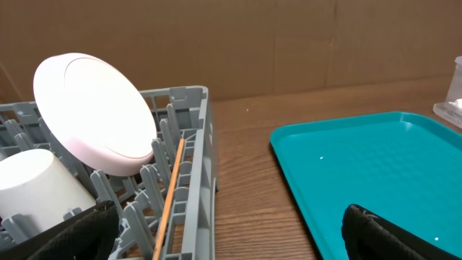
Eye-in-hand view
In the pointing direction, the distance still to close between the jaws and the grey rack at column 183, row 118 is thirty-four centimetres.
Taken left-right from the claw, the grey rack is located nine centimetres left.
